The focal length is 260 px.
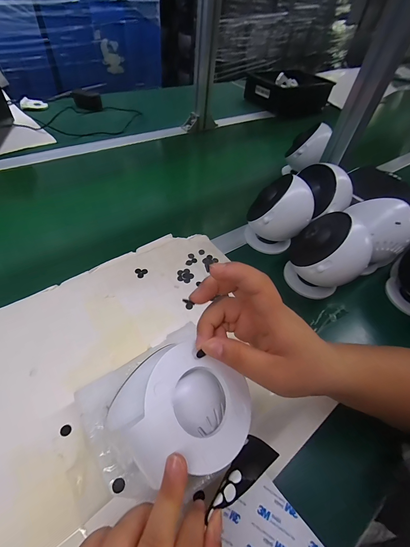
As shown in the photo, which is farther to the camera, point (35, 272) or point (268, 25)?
point (268, 25)

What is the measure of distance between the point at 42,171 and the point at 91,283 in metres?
0.919

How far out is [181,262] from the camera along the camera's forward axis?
0.437 m

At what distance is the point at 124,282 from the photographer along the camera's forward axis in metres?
0.401

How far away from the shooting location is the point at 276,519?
0.757 ft

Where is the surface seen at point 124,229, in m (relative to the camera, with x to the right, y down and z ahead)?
(-0.371, -0.202, 1.225)

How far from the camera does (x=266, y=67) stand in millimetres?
1460

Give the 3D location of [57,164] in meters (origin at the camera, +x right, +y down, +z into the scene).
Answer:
(-0.589, -0.435, 1.060)

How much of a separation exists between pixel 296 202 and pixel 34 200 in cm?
108.8

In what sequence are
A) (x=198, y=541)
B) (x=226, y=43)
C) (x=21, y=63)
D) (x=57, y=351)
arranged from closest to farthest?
(x=198, y=541)
(x=57, y=351)
(x=21, y=63)
(x=226, y=43)

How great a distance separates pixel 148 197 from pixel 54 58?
21.09 inches

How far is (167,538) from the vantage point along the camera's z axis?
0.473 feet

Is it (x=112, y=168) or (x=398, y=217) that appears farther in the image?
(x=112, y=168)

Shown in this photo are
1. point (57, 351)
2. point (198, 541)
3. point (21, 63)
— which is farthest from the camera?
point (21, 63)

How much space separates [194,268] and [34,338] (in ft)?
0.778

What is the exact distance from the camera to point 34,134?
0.672 m

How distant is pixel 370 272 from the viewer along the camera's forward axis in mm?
470

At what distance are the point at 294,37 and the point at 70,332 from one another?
6.223 feet

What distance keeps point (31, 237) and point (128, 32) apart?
2.798ft

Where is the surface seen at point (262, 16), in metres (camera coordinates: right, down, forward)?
(0.273, -1.224, 1.260)

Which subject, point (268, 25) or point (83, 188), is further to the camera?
point (268, 25)

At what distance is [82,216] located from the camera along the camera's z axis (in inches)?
46.00

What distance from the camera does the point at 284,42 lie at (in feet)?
4.722
